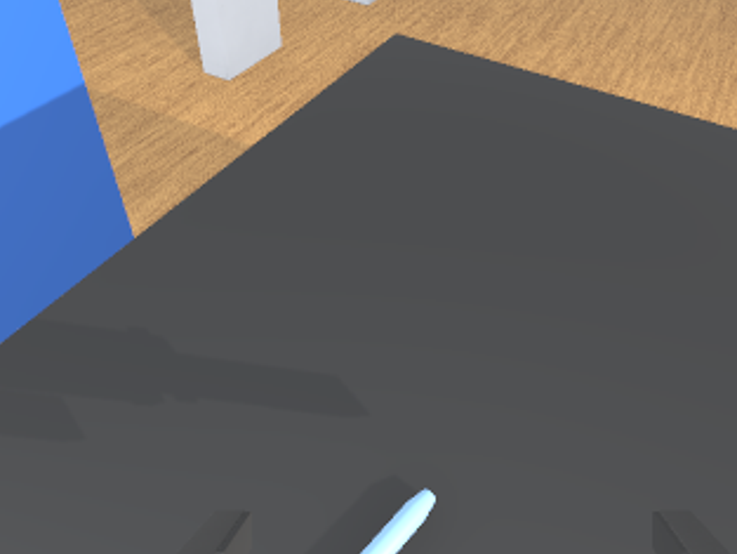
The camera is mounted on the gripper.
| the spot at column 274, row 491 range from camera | 8.3in. |
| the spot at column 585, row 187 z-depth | 12.7in. |
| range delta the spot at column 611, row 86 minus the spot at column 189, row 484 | 58.1in. |
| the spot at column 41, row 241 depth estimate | 27.8in. |
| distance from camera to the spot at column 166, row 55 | 68.8in. |
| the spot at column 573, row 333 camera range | 10.0in. |
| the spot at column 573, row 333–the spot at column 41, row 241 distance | 24.3in. |
